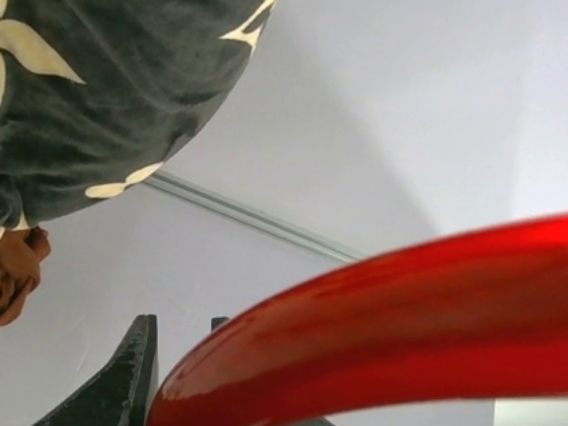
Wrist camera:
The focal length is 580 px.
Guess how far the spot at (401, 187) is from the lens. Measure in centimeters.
It's about 97.1 cm away.
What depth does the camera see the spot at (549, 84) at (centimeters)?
About 75.6 cm.
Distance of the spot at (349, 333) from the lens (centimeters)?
Looks like 5.7 cm.
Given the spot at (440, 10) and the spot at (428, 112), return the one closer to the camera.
The spot at (440, 10), by the look of it.
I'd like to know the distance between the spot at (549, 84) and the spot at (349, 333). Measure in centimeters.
Around 78.0 cm.
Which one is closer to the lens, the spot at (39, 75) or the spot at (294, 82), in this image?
The spot at (39, 75) is nearer.
